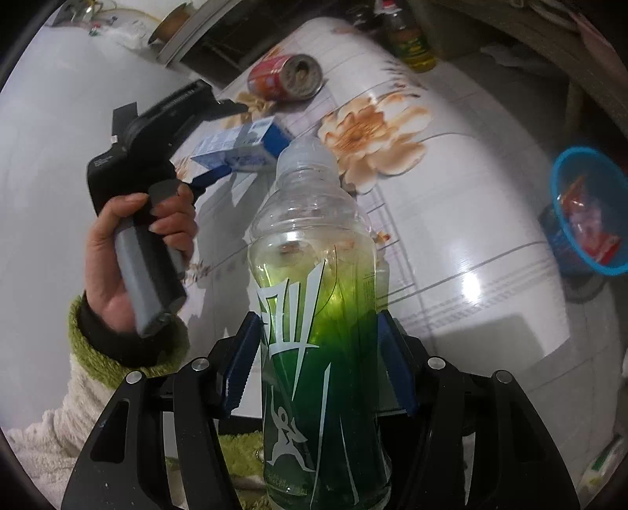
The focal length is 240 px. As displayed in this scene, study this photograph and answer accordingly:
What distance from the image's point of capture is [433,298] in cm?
9.5

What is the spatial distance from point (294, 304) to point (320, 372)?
0.030m

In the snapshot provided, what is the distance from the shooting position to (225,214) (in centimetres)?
21.5

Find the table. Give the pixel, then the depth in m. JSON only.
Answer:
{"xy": [451, 196], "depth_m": 0.100}

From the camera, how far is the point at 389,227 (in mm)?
117

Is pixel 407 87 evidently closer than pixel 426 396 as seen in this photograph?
No

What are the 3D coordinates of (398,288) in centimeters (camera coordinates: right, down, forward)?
(3.5, 1.3, 10.6)

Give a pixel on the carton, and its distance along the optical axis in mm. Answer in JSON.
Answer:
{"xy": [243, 151], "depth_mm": 176}

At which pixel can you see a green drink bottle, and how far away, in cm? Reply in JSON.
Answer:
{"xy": [318, 314], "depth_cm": 9.5}

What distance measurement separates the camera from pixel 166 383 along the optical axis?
6.8 cm

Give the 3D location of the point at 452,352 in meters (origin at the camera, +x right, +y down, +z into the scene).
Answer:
(0.054, 0.039, 0.084)

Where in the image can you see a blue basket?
(589, 212)

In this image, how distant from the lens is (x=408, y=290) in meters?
0.103

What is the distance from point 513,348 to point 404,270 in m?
0.061

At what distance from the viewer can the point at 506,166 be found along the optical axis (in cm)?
8.6

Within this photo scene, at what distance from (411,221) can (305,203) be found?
0.169ft

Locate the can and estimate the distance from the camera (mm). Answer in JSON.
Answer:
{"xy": [287, 77], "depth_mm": 175}

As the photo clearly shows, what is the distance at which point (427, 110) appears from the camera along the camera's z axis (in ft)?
0.385

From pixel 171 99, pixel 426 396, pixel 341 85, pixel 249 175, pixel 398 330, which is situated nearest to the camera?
pixel 426 396

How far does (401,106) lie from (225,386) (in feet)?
0.581

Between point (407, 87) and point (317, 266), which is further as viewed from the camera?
point (407, 87)

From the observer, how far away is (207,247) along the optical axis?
0.219 meters
